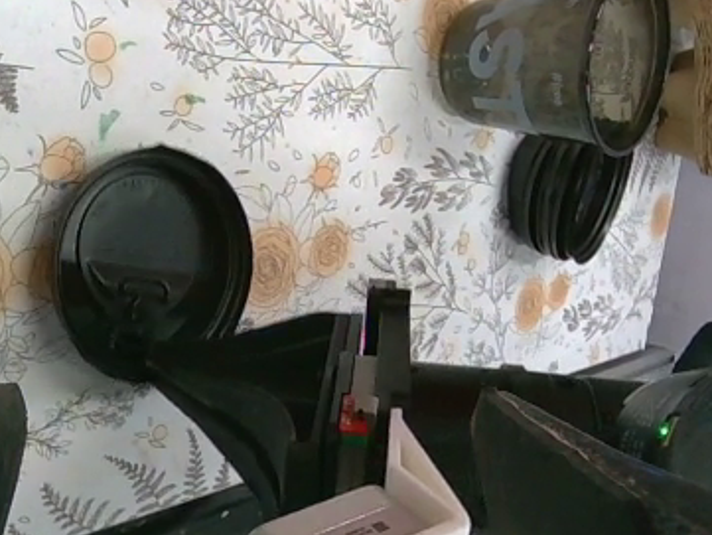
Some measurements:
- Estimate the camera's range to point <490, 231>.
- 19.8 inches
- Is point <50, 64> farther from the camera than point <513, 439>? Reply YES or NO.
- YES
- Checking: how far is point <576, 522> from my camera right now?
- 4.2 inches
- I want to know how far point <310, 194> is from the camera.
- 14.7 inches
